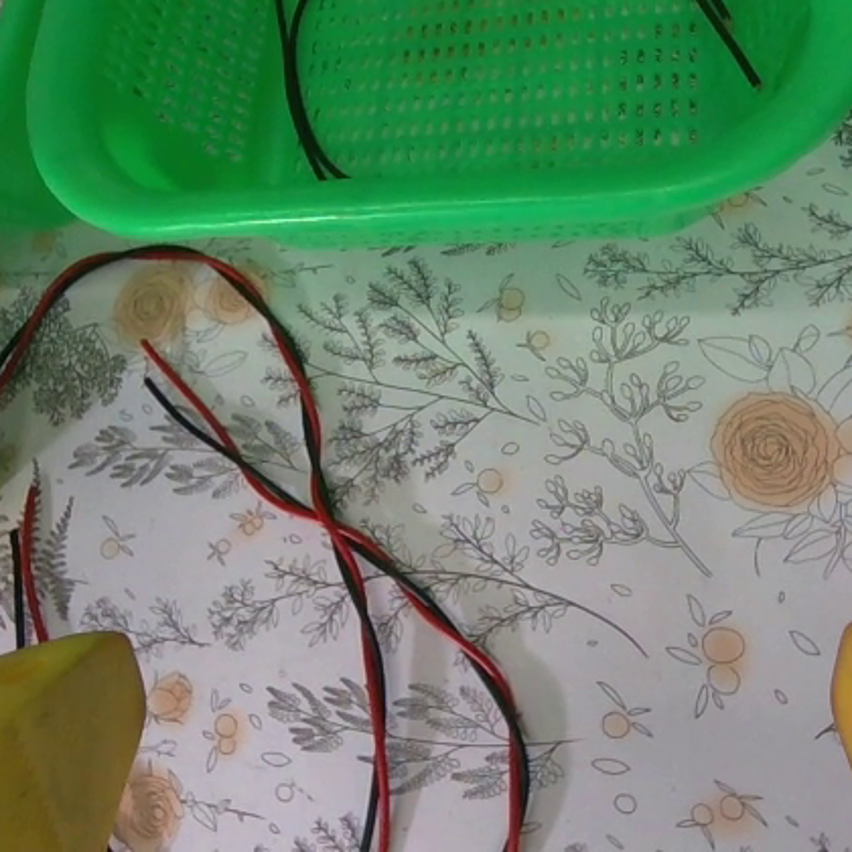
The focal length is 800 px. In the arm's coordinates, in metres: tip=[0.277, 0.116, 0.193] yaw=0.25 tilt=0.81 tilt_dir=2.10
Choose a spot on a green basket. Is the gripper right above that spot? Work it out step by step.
Green basket: pixel (516, 72)
Spot straight below the gripper: (636, 646)
Error right in the image: about -0.031 m
Error up in the image: about 0.224 m
Image right, in the arm's axes = (cos(yaw), sin(yaw)) = (cos(0.25), sin(0.25)) = (0.969, 0.247)
Image up, in the arm's axes = (-sin(yaw), cos(yaw)) = (-0.247, 0.969)
Move = error right * image right + error up * image up = -0.031 * (0.969, 0.247) + 0.224 * (-0.247, 0.969) = (-0.085, 0.209) m
New position = tip + move = (0.277, 0.116) + (-0.085, 0.209) = (0.192, 0.325) m
Distance to move = sqrt((-0.085)^2 + 0.209^2) = 0.226 m
Lined up (within 0.02 m)? 0.226 >= 0.02, so no
